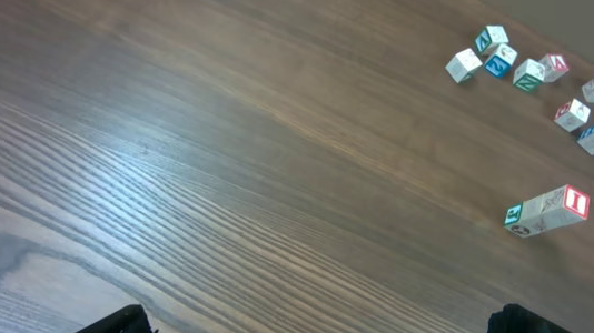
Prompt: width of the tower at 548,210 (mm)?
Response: around 40 mm

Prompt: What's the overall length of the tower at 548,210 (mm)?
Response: around 95 mm

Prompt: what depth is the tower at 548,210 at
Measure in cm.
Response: around 38.4 cm

